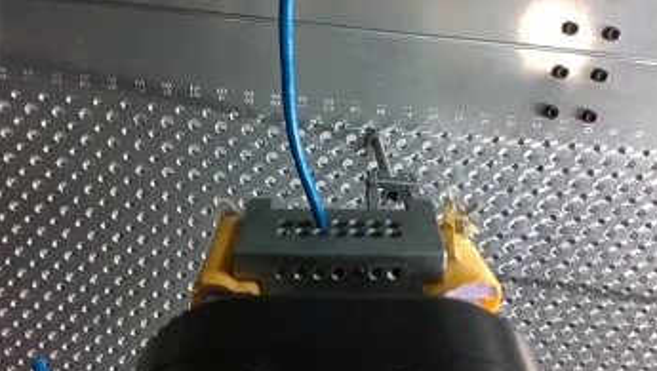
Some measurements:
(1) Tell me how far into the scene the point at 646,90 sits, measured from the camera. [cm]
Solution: 42.6 centimetres
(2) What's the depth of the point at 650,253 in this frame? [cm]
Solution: 47.3 centimetres
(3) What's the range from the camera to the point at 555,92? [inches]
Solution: 16.8 inches
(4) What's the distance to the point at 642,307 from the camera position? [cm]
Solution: 49.1 centimetres
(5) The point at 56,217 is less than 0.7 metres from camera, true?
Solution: yep
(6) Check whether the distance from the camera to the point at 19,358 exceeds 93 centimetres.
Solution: nope
